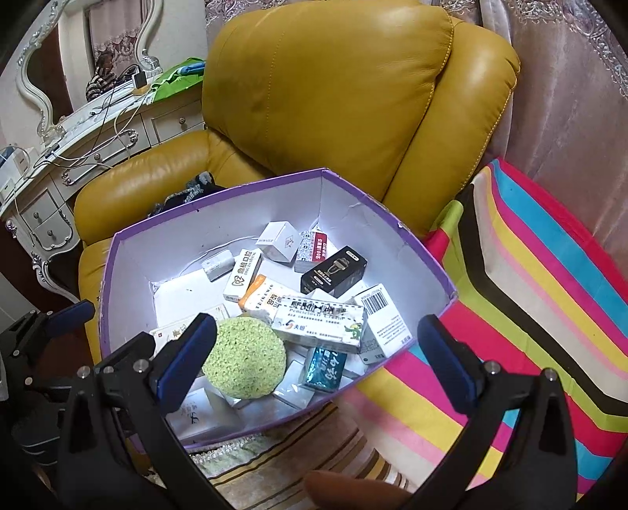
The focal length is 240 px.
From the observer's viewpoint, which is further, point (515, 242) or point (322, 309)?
point (515, 242)

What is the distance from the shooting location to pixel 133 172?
21.64 inches

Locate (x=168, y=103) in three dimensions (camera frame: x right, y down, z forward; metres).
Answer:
(-0.539, -0.516, 0.636)

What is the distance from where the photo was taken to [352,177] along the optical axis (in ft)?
1.026

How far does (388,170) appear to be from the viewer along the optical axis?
30.9 centimetres

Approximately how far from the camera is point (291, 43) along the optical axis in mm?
263

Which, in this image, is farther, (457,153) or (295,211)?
(295,211)

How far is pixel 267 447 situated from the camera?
0.171 meters

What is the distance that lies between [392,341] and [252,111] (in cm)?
42.5

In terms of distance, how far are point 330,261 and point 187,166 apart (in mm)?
581

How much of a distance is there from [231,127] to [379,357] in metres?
0.552

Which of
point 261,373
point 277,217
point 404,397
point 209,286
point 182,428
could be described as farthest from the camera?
point 277,217

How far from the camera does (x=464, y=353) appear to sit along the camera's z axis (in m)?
0.072

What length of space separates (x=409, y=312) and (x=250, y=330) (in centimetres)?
17.8

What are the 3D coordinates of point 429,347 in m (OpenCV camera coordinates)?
(0.049, 0.044, 0.092)

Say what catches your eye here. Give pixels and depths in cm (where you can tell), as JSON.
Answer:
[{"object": "black carton", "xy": [334, 272], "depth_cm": 29.0}, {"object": "striped cloth", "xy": [530, 267]}, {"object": "yellow leather armchair", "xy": [334, 86], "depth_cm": 26.2}, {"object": "purple-rimmed white box", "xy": [130, 251], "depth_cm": 23.2}, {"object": "round green sponge", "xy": [245, 357], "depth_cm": 18.7}, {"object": "long white carton", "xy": [320, 324], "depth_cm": 17.7}]

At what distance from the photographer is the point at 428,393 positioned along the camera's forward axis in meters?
0.252

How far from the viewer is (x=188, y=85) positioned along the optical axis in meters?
0.614
